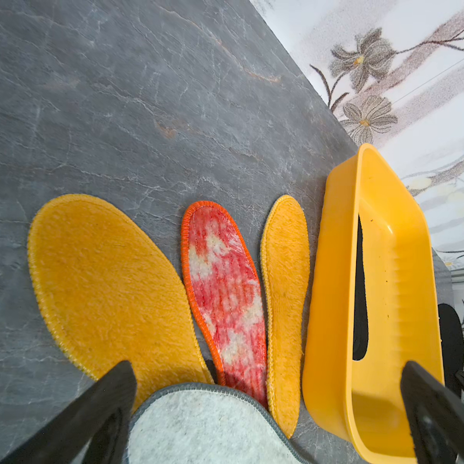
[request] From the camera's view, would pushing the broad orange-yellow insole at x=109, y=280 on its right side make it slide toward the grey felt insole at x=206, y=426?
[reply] no
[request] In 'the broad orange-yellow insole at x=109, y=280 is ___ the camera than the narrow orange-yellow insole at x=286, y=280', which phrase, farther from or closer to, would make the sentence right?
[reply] closer to
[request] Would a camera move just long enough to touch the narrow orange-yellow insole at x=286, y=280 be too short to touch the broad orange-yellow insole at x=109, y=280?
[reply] no
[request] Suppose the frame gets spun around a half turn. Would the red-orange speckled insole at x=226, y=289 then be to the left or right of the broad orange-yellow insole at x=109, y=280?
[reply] left
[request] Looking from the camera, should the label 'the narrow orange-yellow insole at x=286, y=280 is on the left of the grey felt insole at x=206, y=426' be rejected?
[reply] yes
